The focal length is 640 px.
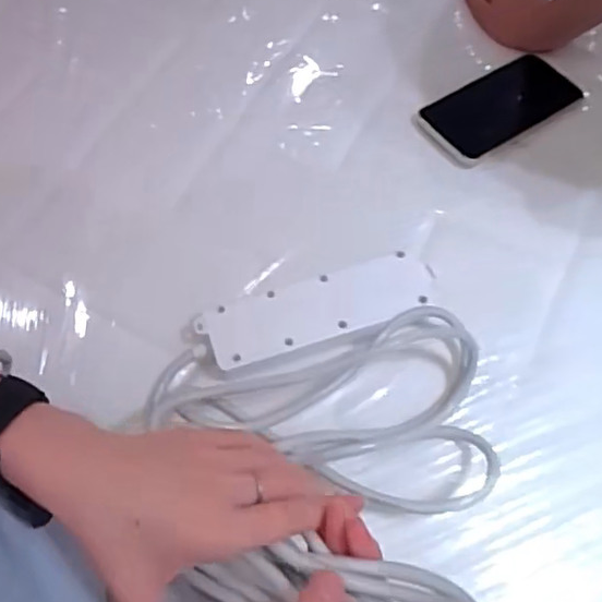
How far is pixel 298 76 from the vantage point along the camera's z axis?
635 millimetres

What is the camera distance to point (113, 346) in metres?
0.516

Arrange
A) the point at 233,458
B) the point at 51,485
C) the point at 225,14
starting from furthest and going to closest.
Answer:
the point at 225,14, the point at 233,458, the point at 51,485

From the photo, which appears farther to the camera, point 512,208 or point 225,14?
point 225,14

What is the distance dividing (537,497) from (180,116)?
45.6 centimetres

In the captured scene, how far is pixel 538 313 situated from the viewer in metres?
0.540

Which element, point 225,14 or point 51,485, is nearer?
point 51,485

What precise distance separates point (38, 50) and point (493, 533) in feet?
2.156

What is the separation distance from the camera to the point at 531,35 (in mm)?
663

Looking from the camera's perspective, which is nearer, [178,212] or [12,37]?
[178,212]

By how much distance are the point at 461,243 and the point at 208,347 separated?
9.20 inches

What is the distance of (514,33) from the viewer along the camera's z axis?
0.674m

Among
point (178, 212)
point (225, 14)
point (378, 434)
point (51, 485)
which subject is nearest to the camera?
point (51, 485)

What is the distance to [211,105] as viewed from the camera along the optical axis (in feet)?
2.109

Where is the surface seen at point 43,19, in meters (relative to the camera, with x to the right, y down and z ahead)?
(-0.315, -0.344, 0.696)

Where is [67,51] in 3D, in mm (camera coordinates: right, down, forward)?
(-279, -296, 689)

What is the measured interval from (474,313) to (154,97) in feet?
1.297

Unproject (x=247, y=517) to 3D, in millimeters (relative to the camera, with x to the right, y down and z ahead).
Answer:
(-31, 108, 348)

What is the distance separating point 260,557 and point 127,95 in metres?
0.507

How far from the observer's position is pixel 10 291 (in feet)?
1.719

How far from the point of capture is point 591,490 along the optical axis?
498 mm

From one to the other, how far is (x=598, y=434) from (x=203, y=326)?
0.290 m

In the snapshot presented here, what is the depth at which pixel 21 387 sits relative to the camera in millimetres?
347
